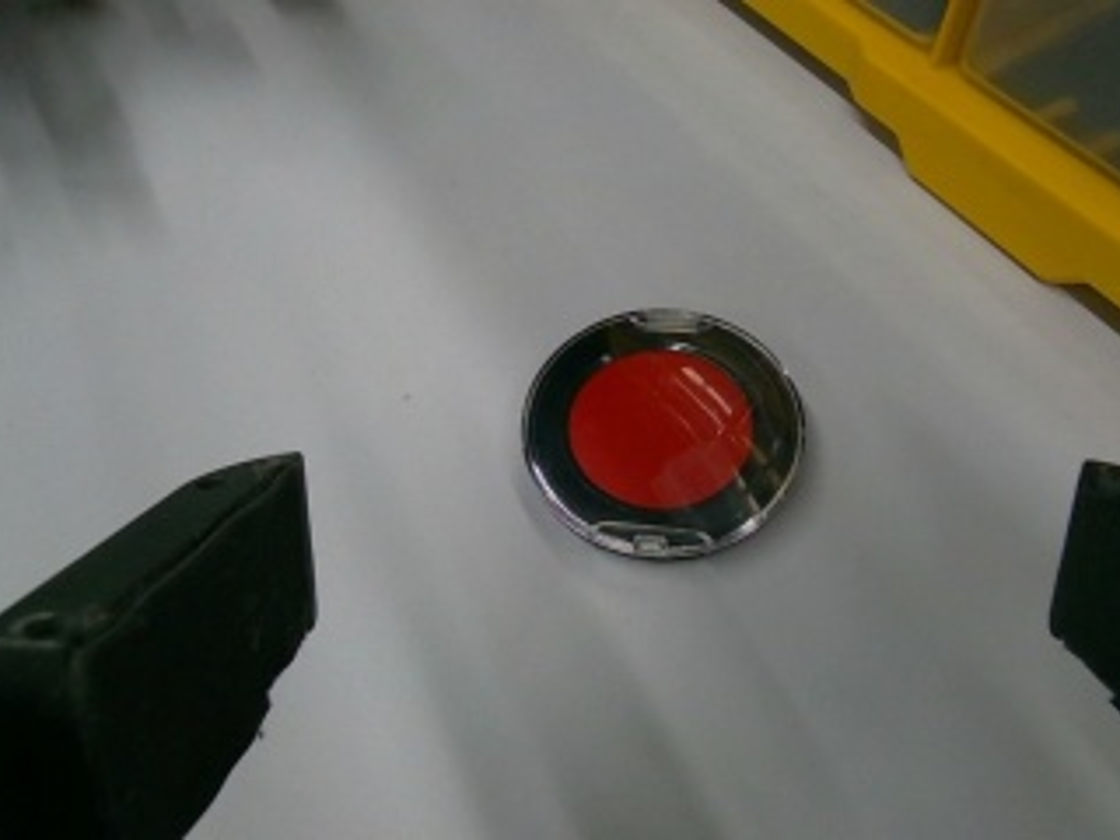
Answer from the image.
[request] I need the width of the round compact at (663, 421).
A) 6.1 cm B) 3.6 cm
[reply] A
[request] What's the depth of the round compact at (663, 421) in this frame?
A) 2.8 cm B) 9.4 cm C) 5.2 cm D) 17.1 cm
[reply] D
